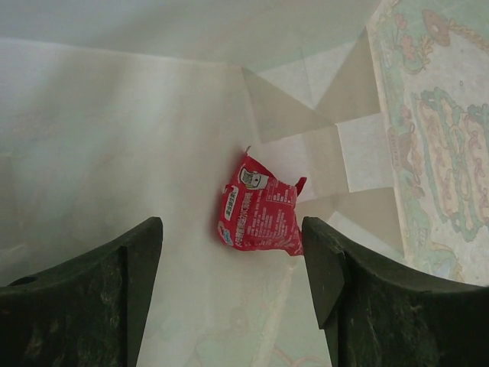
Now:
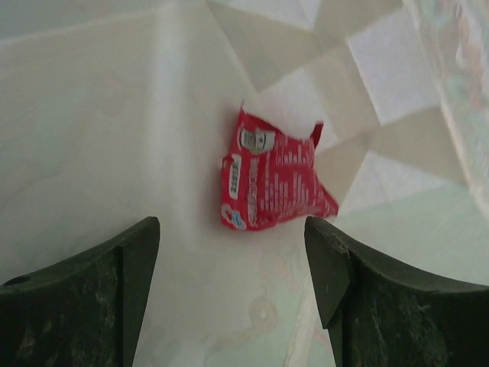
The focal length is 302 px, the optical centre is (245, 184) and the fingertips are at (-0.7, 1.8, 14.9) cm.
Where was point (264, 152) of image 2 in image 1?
[257, 189]
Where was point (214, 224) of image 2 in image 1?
[209, 237]
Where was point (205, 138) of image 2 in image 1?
[216, 168]
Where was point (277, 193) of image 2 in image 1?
[263, 223]
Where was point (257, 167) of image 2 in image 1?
[249, 200]
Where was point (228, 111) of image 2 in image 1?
[237, 151]
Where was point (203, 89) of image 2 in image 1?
[223, 131]
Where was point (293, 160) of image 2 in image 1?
[280, 200]
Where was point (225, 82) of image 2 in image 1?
[239, 129]
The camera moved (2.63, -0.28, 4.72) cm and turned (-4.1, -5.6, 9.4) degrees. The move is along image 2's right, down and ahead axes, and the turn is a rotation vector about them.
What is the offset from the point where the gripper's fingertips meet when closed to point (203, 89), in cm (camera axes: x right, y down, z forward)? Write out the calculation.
Same point in image 1: (223, 131)
Lens distortion: small
Corrected for the turn = (223, 131) rotated by (4.1, 5.6, -9.4) degrees = (242, 111)
Parallax in x = 242 - 203 = 39 px
Pixels from centre = 242 - 245 = -3 px
Depth = (focal length · move right - pixels from centre · move ahead) / parallax = (302 · 2.63 - (-3) · 4.72) / 39 = (794.26 - (-14.16)) / 39 = 808.42 / 39 = 20.7 cm
Right of the camera = (x - centre x) · depth / focal length = (203 - 245) · 20.7 / 302 = -2.9 cm
Down from the camera = (y - centre y) · depth / focal length = (89 - 184) · 20.7 / 302 = -6.5 cm
Offset = (right, down, depth) - fingertips = (-2.9, -6.5, 20.7) - (-0.7, 1.8, 14.9) = (-2.2, -8.3, 5.8) cm
If I closed now, would that point be between the fingertips? no
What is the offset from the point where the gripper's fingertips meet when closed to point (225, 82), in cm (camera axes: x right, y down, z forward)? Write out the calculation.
Same point in image 1: (239, 129)
Lens distortion: small
Corrected for the turn = (239, 129) rotated by (4.1, 5.6, -9.4) degrees = (258, 106)
Parallax in x = 258 - 225 = 33 px
Pixels from centre = 258 - 245 = 13 px
Depth = (focal length · move right - pixels from centre · move ahead) / parallax = (302 · 2.63 - 13 · 4.72) / 33 = (794.26 - 61.36) / 33 = 732.9 / 33 = 22.2 cm
Right of the camera = (x - centre x) · depth / focal length = (225 - 245) · 22.2 / 302 = -1.5 cm
Down from the camera = (y - centre y) · depth / focal length = (82 - 184) · 22.2 / 302 = -7.5 cm
Offset = (right, down, depth) - fingertips = (-1.5, -7.5, 22.2) - (-0.7, 1.8, 14.9) = (-0.8, -9.3, 7.3) cm
If I closed now, would that point be between the fingertips? no
